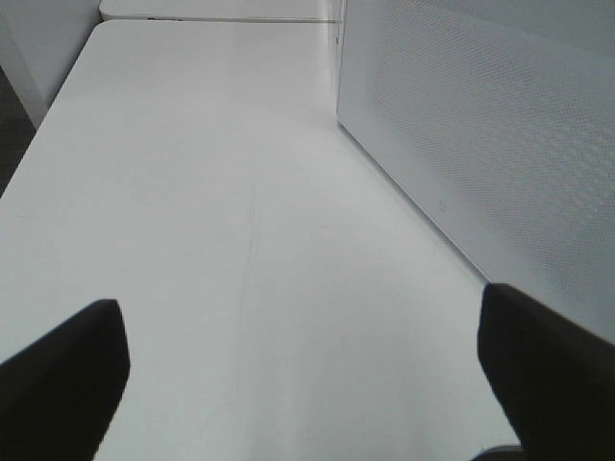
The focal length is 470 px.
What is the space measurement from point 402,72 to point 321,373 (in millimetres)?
259

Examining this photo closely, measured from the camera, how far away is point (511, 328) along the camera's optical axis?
0.105m

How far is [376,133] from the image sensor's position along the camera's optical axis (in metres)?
0.488

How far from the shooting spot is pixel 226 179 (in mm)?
500

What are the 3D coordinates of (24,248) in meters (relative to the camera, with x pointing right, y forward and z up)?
(-0.258, 0.439, -0.036)

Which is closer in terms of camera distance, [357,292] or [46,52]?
[357,292]

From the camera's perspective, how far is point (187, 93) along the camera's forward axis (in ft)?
1.956

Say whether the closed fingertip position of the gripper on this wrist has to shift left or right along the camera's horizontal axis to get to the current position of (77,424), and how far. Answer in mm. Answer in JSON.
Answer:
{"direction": "left", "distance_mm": 46}

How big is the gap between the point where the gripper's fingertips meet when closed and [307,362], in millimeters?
265

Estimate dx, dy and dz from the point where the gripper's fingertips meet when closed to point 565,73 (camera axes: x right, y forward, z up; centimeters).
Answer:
(15.1, 15.8, 11.1)

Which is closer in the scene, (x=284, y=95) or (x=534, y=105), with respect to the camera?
(x=534, y=105)

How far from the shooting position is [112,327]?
0.113 meters

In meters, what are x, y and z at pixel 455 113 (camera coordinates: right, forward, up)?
(0.117, 0.372, 0.075)

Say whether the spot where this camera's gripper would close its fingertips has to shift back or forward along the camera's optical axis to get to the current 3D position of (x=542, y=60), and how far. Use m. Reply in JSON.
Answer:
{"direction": "forward", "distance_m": 0.168}

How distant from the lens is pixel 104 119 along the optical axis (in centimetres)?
56.2

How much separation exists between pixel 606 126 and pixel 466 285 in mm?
190

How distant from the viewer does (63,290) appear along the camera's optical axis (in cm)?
41.1

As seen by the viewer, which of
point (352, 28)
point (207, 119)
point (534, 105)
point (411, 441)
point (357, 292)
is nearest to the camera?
point (534, 105)

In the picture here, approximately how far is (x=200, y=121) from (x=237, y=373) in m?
0.311

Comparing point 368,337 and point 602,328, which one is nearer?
point 602,328

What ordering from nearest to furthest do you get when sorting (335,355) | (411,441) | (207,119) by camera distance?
1. (411,441)
2. (335,355)
3. (207,119)

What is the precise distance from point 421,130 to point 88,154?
1.166 feet

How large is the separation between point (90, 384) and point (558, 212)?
1.004 feet

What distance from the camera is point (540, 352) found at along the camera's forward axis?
0.312ft

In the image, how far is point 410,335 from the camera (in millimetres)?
387

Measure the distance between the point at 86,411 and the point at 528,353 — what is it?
0.093 metres

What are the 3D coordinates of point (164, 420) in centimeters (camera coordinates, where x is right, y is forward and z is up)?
(-10.1, 34.2, -15.1)
